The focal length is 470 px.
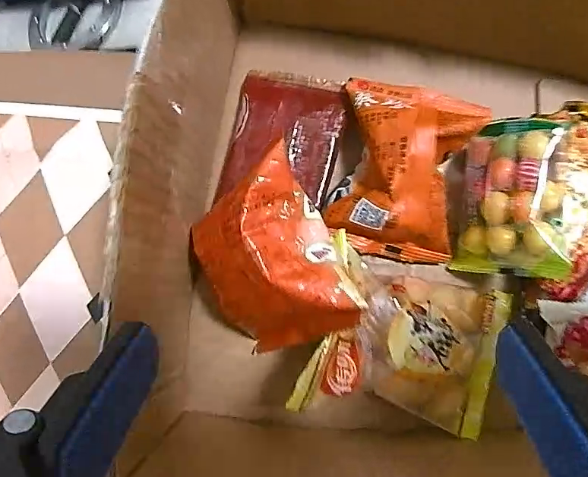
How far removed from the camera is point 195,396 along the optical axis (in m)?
0.253

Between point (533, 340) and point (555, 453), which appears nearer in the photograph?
point (555, 453)

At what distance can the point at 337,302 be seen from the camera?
7.54 inches

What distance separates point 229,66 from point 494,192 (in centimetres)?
16.8

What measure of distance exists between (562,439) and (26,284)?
0.297 metres

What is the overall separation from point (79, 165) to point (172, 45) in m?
0.132

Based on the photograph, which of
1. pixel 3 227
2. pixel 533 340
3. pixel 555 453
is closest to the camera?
pixel 555 453

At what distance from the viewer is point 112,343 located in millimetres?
103

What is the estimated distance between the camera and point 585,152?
22.9 cm

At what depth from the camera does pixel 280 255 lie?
201 millimetres

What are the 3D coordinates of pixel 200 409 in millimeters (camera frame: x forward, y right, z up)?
(253, -54, -99)

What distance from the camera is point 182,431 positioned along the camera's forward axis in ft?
0.726

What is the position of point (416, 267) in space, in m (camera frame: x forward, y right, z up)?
(0.263, 0.070, -0.017)

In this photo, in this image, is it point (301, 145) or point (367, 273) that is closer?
point (367, 273)

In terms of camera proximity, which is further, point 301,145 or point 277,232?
point 301,145

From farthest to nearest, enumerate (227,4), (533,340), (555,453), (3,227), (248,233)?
(3,227) → (227,4) → (248,233) → (533,340) → (555,453)

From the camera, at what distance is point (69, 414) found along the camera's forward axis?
7.9cm

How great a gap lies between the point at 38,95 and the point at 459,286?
11.91 inches

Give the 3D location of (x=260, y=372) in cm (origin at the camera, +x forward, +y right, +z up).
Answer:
(25.6, -1.9, -7.6)

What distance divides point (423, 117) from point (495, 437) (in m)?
0.186

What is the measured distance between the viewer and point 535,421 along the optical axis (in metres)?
0.088

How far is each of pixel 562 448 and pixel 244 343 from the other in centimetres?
19.9

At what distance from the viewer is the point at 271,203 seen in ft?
0.667
